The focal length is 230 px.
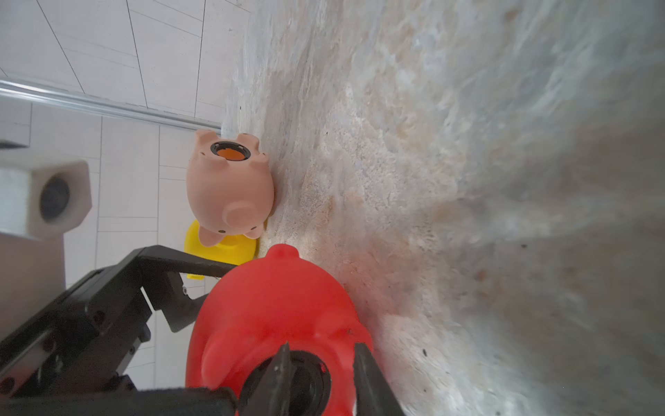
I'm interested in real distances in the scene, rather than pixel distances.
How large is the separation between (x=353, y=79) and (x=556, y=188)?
138 mm

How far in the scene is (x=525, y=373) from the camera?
85 millimetres

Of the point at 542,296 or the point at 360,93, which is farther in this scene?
the point at 360,93

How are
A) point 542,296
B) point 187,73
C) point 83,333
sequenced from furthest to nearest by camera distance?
point 187,73 → point 83,333 → point 542,296

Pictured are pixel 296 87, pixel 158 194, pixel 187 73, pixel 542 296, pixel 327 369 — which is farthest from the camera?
pixel 158 194

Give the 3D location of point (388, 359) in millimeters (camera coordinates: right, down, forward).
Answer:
(40, 77, 140)

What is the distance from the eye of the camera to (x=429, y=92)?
4.62 inches

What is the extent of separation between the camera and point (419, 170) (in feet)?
0.40

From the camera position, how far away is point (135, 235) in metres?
0.67

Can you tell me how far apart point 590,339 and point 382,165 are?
10.9 centimetres

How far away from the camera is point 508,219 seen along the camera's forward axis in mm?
89

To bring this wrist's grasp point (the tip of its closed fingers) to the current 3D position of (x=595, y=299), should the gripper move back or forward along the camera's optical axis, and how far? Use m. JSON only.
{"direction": "back", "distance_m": 0.025}

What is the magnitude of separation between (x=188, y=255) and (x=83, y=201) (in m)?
0.08

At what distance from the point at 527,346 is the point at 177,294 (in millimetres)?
221

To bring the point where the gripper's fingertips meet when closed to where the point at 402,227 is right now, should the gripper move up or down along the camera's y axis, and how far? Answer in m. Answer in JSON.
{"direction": "up", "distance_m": 0.047}

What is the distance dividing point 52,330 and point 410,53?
9.11 inches

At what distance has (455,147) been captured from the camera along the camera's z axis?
0.11m

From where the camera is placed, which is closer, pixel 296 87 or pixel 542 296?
pixel 542 296

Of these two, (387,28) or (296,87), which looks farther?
(296,87)

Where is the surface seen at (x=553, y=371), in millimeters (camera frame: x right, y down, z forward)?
(78, 47, 78)

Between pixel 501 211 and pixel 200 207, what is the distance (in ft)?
0.87

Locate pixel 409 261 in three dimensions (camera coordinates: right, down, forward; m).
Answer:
(0.048, 0.021, 0.128)

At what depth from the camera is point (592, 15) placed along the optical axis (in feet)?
0.23

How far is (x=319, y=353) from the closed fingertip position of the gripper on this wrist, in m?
0.01

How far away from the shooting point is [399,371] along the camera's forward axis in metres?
0.13

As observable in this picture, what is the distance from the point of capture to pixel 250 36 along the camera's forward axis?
0.42 meters

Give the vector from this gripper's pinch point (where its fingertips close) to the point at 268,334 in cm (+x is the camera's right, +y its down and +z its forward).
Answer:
(-2.4, -0.4, 0.7)
